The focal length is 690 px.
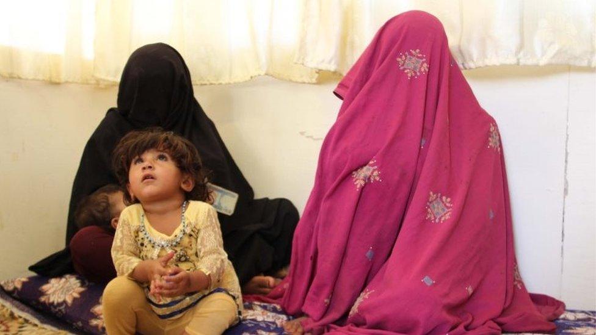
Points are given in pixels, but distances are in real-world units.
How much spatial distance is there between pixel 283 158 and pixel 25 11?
3.71ft

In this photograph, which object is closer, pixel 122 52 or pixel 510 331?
pixel 510 331

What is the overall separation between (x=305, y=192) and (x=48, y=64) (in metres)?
1.12

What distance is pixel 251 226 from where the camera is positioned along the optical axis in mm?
2393

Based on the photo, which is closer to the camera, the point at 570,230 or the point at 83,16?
the point at 570,230

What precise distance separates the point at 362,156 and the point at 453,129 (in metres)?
0.29

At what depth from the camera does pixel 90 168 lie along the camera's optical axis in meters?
2.33

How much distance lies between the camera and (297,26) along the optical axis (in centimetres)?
246

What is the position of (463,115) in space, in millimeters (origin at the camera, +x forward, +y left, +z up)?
(2021, -485, 152)

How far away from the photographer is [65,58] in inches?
106

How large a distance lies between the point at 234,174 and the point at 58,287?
2.37 ft

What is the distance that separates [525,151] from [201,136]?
1087 millimetres

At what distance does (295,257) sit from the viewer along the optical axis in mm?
2016

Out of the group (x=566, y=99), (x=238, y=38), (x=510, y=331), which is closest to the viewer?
(x=510, y=331)

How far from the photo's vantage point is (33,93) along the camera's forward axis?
2.69 metres

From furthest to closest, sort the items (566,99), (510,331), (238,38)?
(238,38) > (566,99) > (510,331)

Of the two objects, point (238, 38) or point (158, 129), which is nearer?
point (158, 129)

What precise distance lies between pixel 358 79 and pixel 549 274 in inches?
34.5

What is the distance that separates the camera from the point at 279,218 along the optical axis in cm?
248

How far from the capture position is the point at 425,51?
2010mm

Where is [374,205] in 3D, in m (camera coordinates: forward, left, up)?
(1.91, -0.21, -0.11)

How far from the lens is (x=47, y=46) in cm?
269

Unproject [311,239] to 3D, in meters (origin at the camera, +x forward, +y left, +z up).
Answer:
(1.99, -0.04, -0.21)
